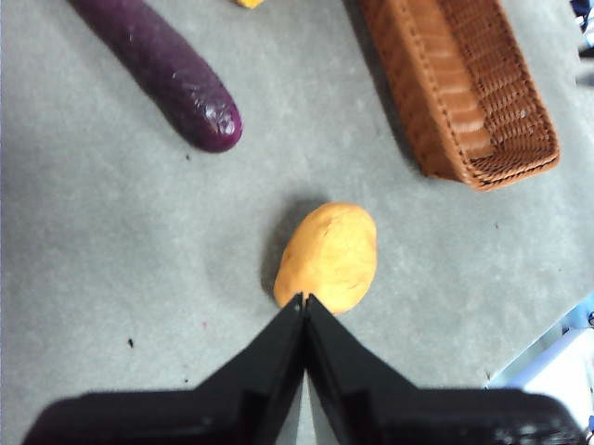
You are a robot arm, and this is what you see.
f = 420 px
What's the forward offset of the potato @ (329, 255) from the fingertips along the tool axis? 12.2 centimeters.
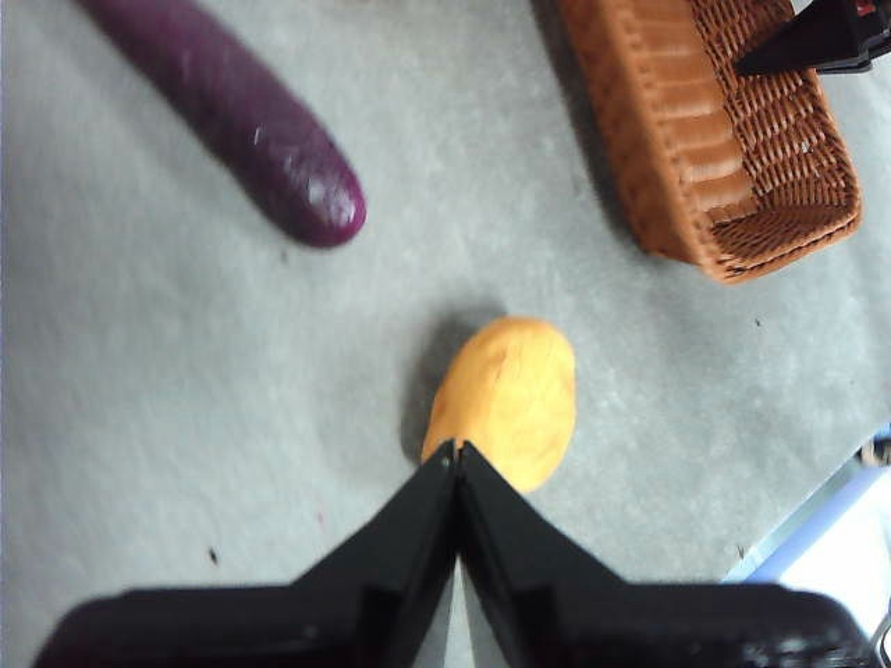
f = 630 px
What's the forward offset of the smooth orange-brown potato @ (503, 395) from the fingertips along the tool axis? 11.9 centimeters.
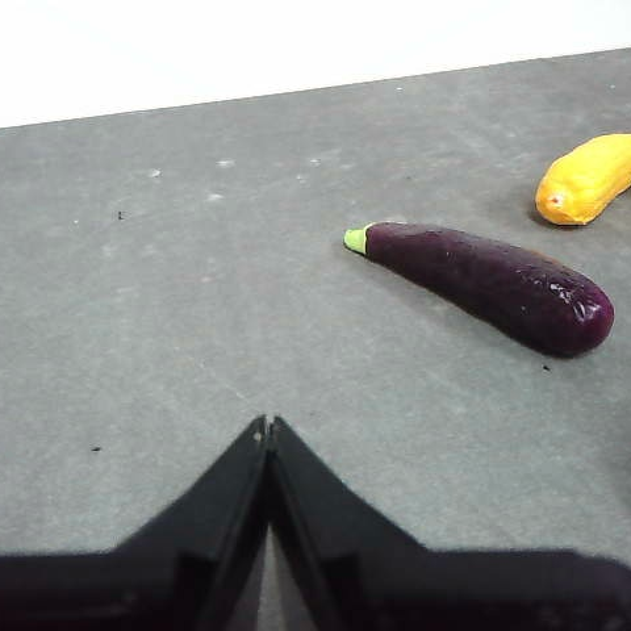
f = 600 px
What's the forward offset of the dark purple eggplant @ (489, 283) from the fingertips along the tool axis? 18.2 centimeters.
